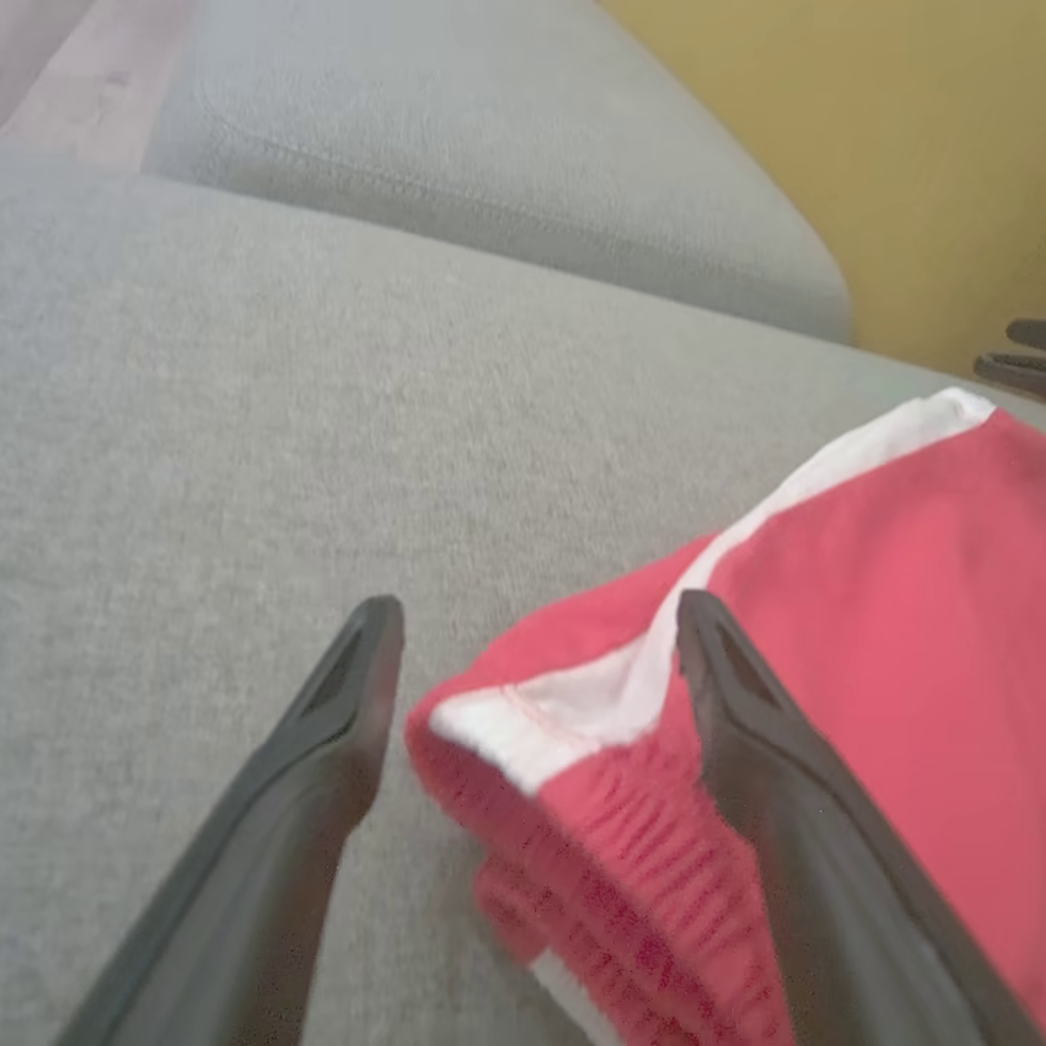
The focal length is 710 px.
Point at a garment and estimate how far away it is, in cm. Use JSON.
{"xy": [1040, 684], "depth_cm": 19.5}
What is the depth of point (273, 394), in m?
0.197
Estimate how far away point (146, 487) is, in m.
0.163
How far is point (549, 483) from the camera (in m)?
0.209
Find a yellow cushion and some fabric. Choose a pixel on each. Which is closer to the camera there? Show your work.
Yellow cushion: pixel (1022, 150), depth ≈ 53.5 cm
Fabric: pixel (480, 125), depth ≈ 48.3 cm
Depths: 48.3 < 53.5
Closer to the camera: fabric
